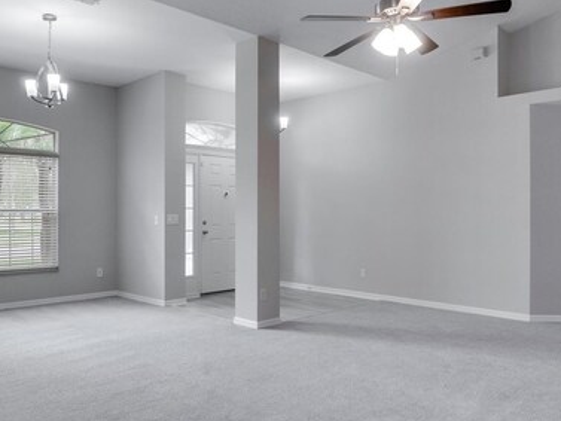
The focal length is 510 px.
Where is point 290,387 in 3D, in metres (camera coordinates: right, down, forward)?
(0.06, 1.22, 3.50)

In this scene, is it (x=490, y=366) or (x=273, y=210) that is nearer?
(x=490, y=366)

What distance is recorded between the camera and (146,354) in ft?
13.8

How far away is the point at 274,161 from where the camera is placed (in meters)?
5.48

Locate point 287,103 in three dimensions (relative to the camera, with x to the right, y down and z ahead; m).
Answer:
(0.10, -1.74, 8.40)

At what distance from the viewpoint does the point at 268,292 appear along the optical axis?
5.37m

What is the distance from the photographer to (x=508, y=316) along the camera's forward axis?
602 cm

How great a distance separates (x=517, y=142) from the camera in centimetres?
601

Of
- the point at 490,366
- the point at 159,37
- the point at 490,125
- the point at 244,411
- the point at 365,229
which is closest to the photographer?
the point at 244,411

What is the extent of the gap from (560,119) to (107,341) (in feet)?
17.5

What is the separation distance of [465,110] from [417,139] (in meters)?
0.69

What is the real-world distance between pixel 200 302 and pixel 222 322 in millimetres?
1287

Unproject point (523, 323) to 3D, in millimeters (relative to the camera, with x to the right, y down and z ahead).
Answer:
(2603, 1227, 5746)

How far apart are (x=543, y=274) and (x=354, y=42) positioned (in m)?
3.76

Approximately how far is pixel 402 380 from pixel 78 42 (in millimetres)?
4550

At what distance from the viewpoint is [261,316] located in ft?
17.2

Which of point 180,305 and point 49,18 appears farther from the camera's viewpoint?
point 180,305

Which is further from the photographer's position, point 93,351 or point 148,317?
point 148,317

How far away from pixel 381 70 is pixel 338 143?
131cm

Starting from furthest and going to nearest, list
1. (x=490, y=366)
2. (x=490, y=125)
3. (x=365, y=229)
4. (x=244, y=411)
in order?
(x=365, y=229) > (x=490, y=125) > (x=490, y=366) > (x=244, y=411)

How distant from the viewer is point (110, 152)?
23.6 feet

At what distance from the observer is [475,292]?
6.31 meters

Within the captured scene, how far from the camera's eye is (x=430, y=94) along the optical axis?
6718mm
